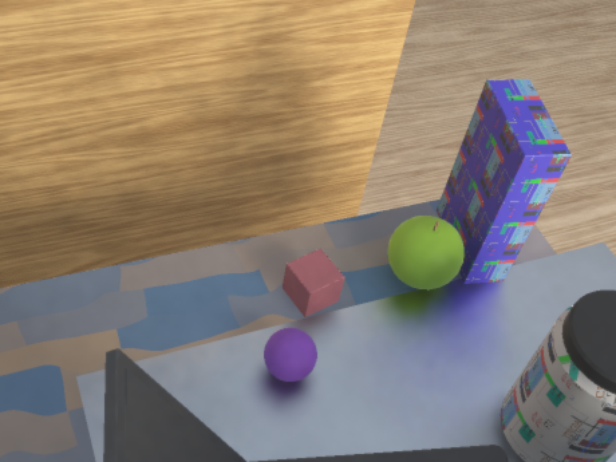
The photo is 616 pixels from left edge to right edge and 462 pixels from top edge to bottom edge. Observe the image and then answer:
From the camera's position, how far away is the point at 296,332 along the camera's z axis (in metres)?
0.603

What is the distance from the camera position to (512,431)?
0.597 m

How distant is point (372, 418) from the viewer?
0.609m

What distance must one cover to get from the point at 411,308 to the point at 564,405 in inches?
7.08

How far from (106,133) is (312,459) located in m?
0.506

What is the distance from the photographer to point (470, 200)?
68.7cm

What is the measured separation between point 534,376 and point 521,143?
0.575ft

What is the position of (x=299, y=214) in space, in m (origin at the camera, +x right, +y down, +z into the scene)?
(-0.014, -0.024, 1.163)

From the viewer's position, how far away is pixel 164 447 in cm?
43.3

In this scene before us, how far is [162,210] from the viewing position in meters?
1.044

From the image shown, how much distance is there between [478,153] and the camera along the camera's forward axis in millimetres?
667

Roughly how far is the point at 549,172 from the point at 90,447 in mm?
409

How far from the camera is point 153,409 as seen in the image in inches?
17.18

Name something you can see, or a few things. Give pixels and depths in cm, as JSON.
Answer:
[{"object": "ball", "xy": [289, 354], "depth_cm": 59.1}, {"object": "block", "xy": [312, 281], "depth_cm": 64.5}, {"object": "box", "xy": [502, 177], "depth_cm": 62.6}, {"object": "jar", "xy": [593, 383], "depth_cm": 51.0}]

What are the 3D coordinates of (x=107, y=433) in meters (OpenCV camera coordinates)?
(-0.103, 0.104, 0.389)
